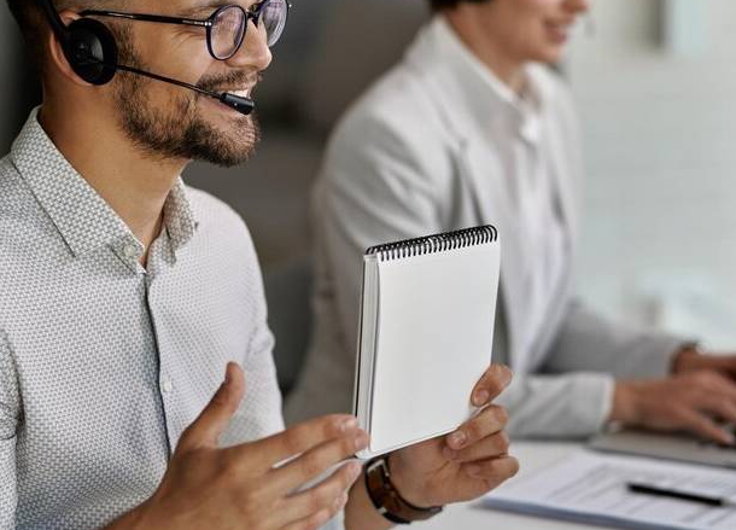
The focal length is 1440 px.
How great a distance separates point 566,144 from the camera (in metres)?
2.68

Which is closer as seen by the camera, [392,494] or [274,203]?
[392,494]

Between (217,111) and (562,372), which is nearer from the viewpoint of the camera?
(217,111)

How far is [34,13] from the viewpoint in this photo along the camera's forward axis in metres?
1.40

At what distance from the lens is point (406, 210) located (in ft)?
7.35

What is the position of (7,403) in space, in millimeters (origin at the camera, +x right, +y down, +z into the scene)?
(-319, 123, 1286)

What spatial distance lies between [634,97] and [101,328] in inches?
95.5

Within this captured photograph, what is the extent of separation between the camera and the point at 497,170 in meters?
2.42

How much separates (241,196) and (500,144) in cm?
45

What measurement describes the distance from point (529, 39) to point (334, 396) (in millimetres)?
698

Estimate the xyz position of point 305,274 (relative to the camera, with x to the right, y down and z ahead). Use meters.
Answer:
(-0.11, 0.02, 2.64)

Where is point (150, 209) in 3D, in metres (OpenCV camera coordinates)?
(-0.22, -0.06, 1.44)

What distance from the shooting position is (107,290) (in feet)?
4.57

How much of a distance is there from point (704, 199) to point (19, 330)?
265 cm

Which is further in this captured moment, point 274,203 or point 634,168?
point 634,168

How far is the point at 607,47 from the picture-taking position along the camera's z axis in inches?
139

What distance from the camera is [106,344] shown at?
1385 millimetres

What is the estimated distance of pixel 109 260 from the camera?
139 cm

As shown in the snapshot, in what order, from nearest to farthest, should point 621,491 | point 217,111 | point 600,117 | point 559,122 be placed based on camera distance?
point 217,111
point 621,491
point 559,122
point 600,117

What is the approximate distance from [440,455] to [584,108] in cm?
223

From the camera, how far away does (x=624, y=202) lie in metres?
3.65

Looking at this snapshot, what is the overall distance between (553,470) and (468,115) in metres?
0.78

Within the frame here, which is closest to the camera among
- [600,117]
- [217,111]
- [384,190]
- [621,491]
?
[217,111]
